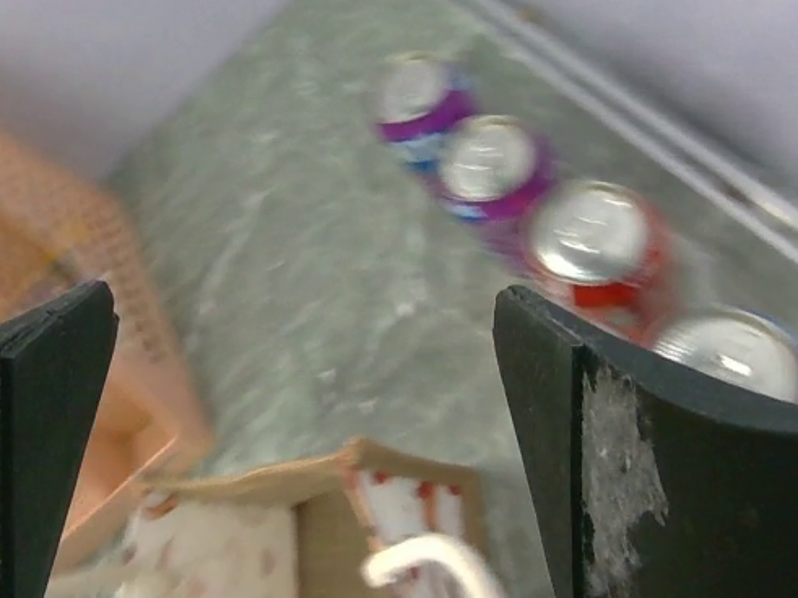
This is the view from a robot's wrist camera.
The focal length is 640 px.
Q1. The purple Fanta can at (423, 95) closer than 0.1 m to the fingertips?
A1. No.

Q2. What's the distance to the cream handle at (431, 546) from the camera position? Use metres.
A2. Around 0.232 m.

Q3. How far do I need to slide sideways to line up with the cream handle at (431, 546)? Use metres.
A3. Right by 0.040 m.

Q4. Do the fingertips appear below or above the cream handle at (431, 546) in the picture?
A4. Above.

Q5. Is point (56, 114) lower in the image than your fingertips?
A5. No.

